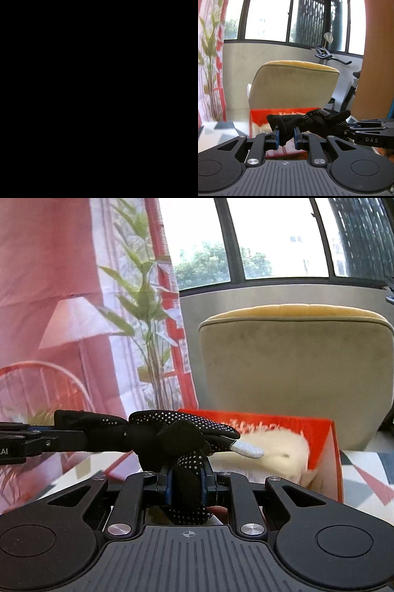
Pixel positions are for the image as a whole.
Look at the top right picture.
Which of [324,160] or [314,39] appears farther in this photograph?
[314,39]

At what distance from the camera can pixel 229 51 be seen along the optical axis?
1271 millimetres

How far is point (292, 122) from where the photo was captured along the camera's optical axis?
0.152 meters

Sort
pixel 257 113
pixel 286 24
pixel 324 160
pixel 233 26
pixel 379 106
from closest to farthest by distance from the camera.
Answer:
1. pixel 324 160
2. pixel 257 113
3. pixel 379 106
4. pixel 233 26
5. pixel 286 24

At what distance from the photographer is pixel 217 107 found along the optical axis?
63.2 centimetres

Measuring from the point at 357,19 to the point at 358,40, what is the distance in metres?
0.381

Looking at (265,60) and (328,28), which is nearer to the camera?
(265,60)

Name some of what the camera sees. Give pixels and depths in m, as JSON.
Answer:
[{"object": "black glove", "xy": [309, 120], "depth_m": 0.174}]

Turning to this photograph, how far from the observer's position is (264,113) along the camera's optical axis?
0.419 m

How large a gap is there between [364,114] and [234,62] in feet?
5.355

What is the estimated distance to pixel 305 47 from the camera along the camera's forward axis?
1.854 metres

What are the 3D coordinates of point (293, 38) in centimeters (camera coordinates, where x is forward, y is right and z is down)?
(175.5, -2.6, -101.4)

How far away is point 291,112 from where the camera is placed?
0.457m

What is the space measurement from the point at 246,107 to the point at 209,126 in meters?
1.314

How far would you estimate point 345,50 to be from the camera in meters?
1.606

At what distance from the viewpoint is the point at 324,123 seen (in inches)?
7.32

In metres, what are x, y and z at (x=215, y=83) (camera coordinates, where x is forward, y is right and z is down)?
(0.586, -0.517, -0.098)

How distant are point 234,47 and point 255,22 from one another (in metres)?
0.529
